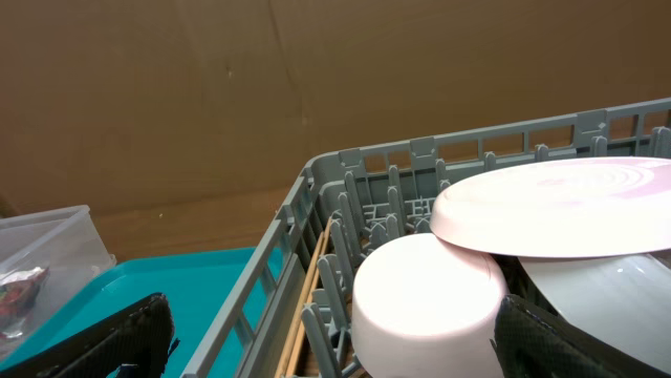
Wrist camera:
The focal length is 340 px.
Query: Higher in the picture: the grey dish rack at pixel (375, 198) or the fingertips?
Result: The grey dish rack at pixel (375, 198)
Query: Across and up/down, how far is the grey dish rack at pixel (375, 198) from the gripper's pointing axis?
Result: Right 0.058 m and down 0.140 m
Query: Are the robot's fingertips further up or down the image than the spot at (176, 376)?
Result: Up
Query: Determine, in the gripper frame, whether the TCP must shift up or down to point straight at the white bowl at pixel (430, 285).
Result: Down
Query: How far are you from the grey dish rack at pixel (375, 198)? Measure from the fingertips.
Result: Around 0.385 m
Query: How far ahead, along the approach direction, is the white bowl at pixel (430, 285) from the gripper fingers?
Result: Around 0.094 m
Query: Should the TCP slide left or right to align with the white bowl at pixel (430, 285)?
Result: Right
